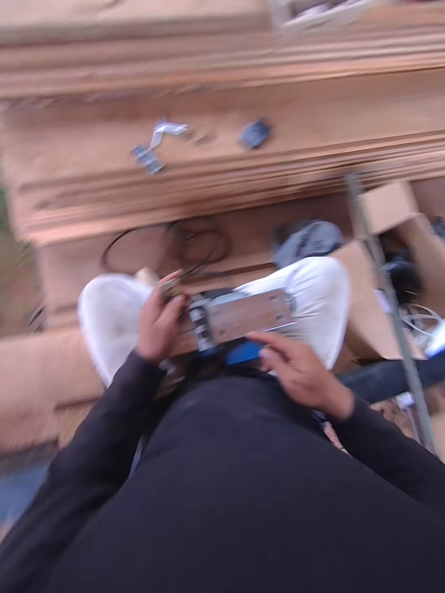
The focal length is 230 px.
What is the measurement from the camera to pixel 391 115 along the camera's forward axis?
62.8cm

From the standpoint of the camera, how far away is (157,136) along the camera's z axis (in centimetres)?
53.4

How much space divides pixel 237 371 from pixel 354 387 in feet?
1.294

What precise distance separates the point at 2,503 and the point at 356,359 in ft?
3.224

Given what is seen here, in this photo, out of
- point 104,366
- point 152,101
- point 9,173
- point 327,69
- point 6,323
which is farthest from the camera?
point 6,323

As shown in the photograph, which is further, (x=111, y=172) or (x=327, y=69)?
(x=327, y=69)

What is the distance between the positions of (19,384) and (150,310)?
0.543m

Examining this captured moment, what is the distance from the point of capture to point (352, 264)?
2.018 ft

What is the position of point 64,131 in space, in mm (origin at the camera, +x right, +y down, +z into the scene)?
(-364, -380, 522)

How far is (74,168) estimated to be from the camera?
496mm

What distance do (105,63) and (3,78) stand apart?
8.42 inches

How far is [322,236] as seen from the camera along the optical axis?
0.655 m

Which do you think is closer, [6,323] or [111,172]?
[111,172]

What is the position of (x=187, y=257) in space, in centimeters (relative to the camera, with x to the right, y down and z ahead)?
(-10.9, -12.0, 70.6)

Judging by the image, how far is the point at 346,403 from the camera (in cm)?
29.7

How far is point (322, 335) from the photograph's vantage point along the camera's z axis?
0.474m

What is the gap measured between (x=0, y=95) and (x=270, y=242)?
736 millimetres

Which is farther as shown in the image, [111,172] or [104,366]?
[111,172]

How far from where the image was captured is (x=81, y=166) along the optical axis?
19.49 inches

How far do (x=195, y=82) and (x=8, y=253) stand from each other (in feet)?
4.619

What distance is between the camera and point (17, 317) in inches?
52.45

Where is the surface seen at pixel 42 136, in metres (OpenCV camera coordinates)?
(-0.408, -0.363, 0.514)

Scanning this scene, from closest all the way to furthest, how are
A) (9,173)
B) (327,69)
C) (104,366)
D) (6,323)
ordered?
(104,366) < (9,173) < (327,69) < (6,323)
